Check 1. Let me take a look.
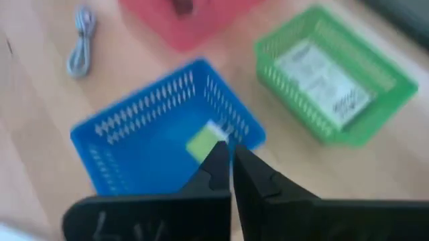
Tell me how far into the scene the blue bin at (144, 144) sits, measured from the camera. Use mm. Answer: 256
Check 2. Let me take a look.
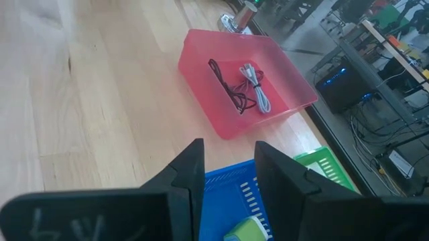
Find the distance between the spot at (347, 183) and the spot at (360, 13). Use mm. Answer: 3719
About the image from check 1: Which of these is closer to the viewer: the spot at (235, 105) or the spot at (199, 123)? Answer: spot at (235, 105)
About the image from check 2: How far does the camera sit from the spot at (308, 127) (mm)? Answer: 510
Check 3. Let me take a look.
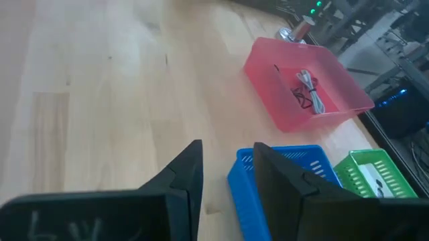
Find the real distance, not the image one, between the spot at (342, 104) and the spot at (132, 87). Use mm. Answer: 476
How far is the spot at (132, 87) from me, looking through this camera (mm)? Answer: 311
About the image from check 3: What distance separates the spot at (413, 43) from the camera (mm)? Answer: 2966
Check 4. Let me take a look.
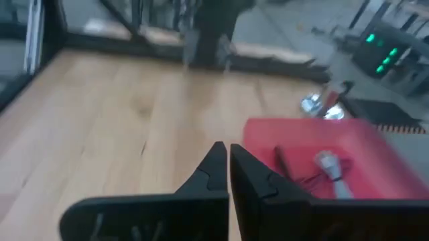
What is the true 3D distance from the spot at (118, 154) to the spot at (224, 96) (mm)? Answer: 266
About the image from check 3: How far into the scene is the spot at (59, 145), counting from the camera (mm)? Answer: 230
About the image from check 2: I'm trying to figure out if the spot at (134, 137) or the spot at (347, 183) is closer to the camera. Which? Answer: spot at (134, 137)
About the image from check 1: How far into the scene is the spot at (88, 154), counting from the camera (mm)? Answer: 202
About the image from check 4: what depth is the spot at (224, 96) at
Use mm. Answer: 509
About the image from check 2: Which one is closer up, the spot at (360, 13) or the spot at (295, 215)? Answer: spot at (295, 215)
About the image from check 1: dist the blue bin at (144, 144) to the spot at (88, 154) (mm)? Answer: 65
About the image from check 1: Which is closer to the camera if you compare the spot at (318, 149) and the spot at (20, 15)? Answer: spot at (318, 149)
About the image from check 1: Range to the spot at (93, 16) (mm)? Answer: 316
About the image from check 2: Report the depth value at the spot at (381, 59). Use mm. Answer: 2873
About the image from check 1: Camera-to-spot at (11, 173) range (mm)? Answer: 241
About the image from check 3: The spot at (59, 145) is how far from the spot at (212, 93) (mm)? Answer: 231
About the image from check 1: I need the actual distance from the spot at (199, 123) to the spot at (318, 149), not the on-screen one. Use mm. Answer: 148
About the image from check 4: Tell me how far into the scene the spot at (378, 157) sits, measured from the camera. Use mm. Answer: 391
